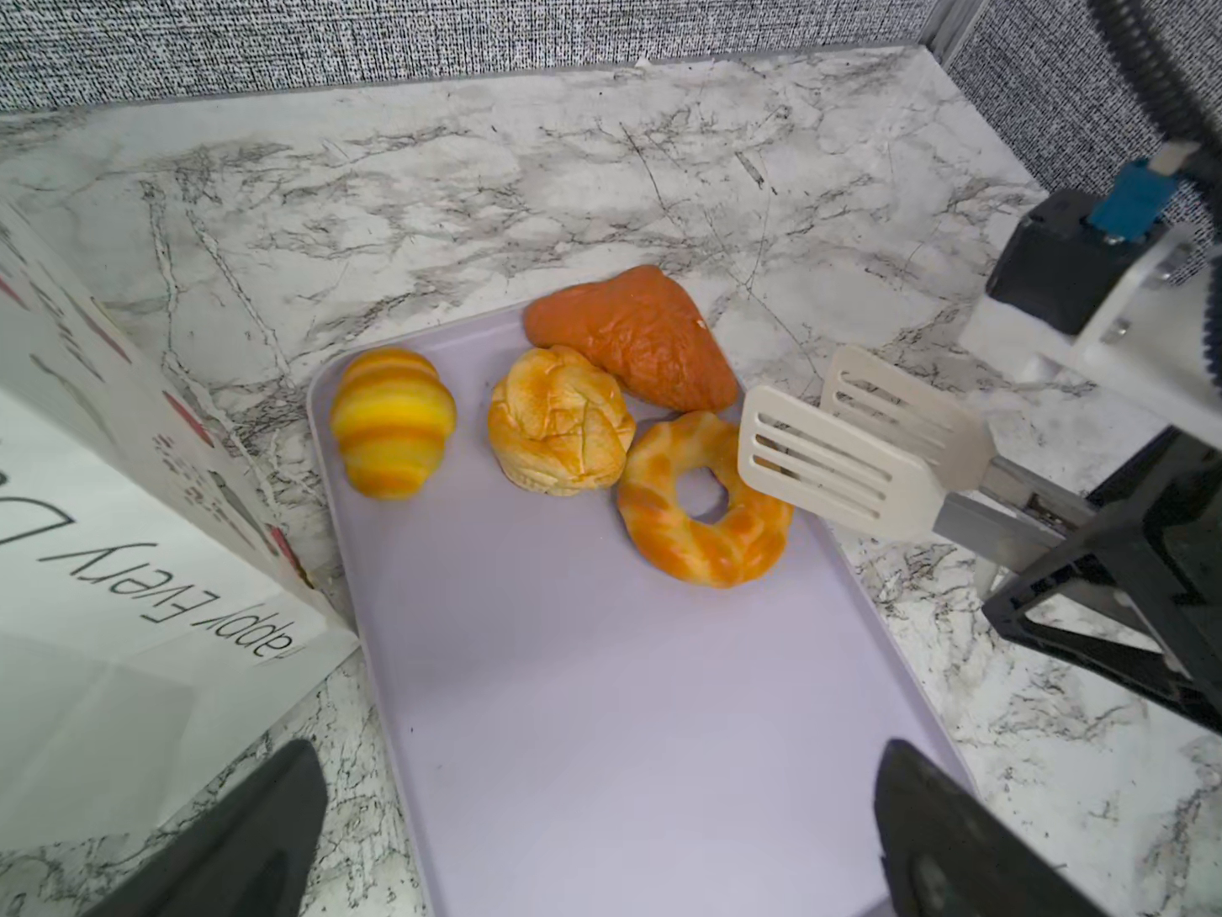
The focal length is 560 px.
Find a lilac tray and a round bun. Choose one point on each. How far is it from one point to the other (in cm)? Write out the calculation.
Lilac tray: at (592, 675), depth ~ 30.1 cm
Round bun: at (561, 431), depth ~ 32.0 cm
Difference in the image plane ~ 12.4 cm
Depth difference = 32.0 - 30.1 = 1.9 cm
Distance = sqrt(difference in the image plane**2 + depth difference**2) = sqrt(12.4**2 + 1.9**2) = 12.5 cm
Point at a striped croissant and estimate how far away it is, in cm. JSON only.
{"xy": [393, 421], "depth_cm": 30.6}
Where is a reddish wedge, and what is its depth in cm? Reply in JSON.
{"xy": [634, 339], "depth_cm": 35.1}
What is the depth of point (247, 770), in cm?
26.9
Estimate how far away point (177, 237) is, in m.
0.396
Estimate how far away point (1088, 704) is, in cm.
33.0
